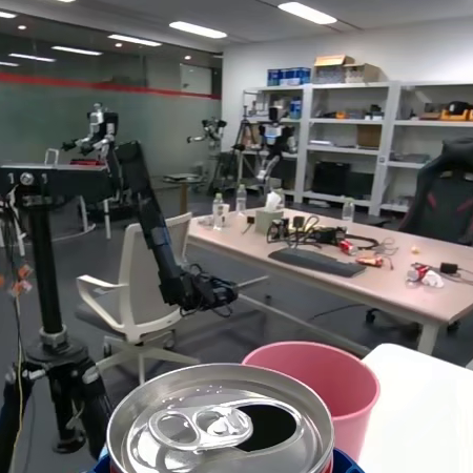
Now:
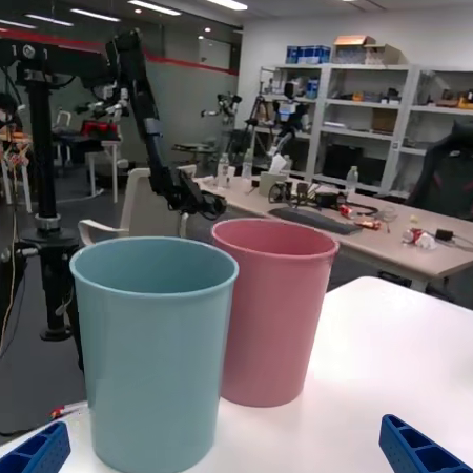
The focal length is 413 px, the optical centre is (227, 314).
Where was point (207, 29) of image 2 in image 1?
[187, 57]
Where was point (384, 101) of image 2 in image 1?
[367, 117]
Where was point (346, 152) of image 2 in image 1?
[334, 169]
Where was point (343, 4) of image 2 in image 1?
[320, 27]
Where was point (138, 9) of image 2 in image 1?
[118, 44]
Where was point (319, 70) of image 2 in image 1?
[300, 91]
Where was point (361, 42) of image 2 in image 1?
[340, 62]
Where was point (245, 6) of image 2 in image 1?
[224, 34]
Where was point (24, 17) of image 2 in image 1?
[7, 56]
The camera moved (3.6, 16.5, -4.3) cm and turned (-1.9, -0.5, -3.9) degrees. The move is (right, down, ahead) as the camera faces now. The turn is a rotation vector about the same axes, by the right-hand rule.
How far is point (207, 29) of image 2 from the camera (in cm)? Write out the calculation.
Same point in image 1: (187, 57)
Lens distortion: small
With the camera's turn undone = (187, 57) rotated by (1.9, 0.5, 3.9) degrees = (208, 36)
Disparity in y = 36 - 29 = 7 px, too small to triangulate
Depth by eye: about 723.1 cm
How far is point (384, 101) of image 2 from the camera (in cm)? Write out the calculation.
Same point in image 1: (367, 117)
Lens distortion: small
With the camera's turn undone = (367, 117) rotated by (1.9, 0.5, 3.9) degrees = (387, 110)
Disparity in y = 110 - 101 = 9 px, too small to triangulate
Depth by eye: about 635.2 cm
